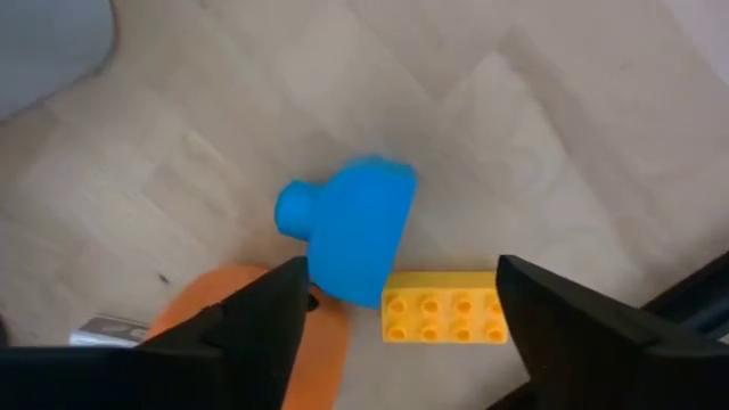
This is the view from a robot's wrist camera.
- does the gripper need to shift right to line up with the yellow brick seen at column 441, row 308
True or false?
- true
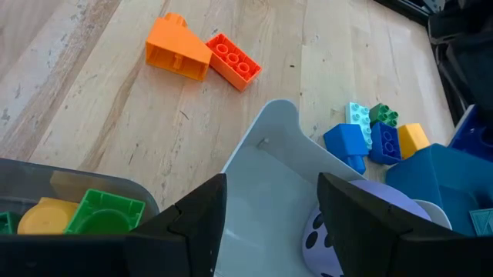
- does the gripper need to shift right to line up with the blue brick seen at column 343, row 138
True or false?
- true
